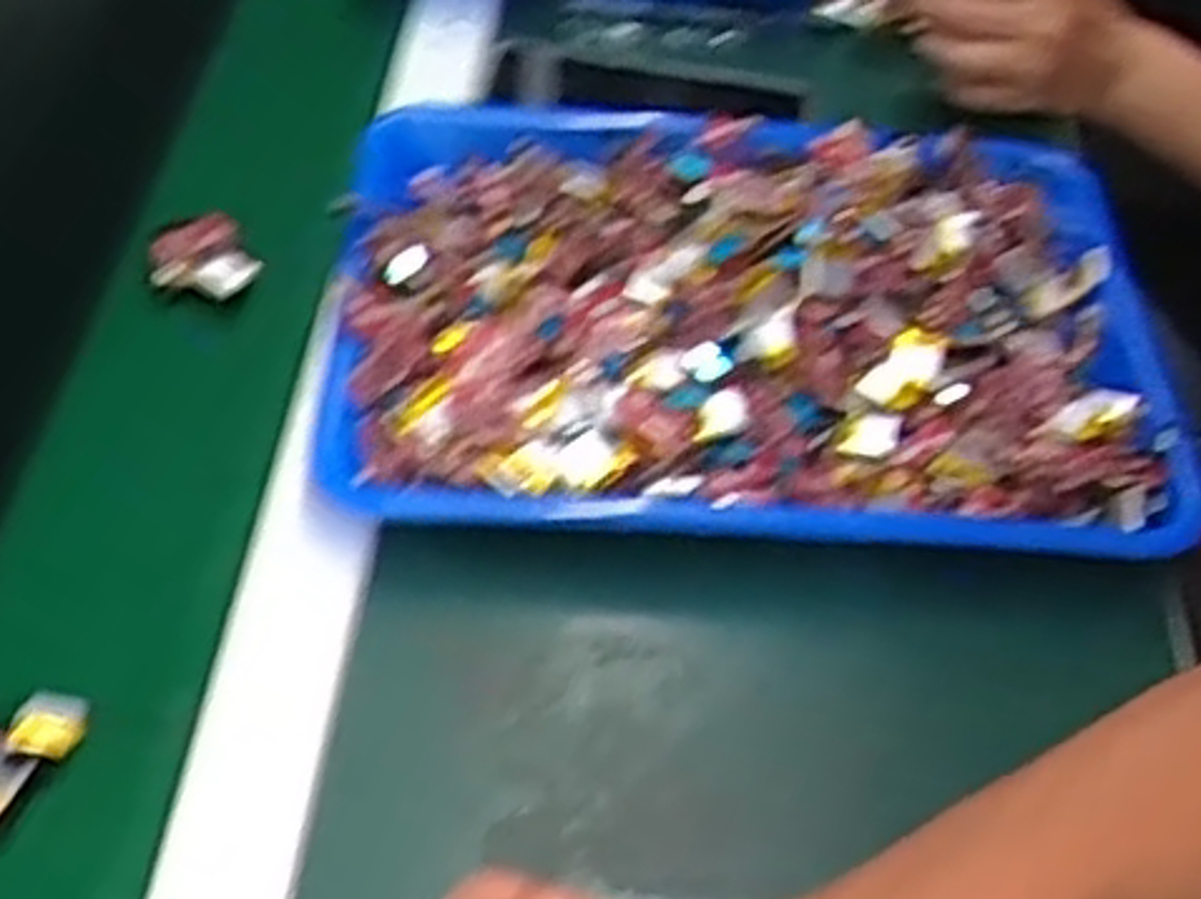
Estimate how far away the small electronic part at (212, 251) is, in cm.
65.8
